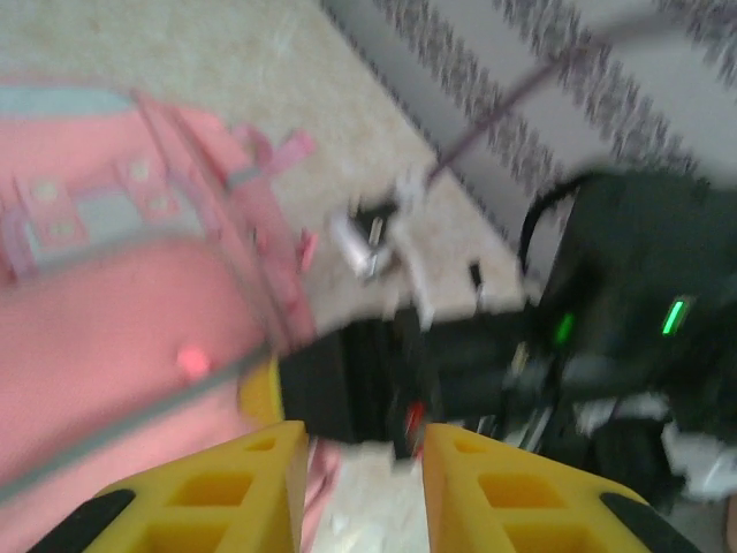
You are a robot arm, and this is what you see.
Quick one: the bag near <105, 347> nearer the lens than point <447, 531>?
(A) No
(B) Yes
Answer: (A) No
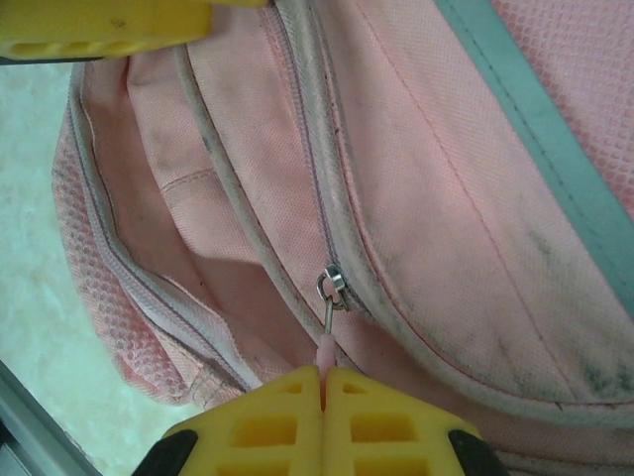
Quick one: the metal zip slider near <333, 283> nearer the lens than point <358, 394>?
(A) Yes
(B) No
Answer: (B) No
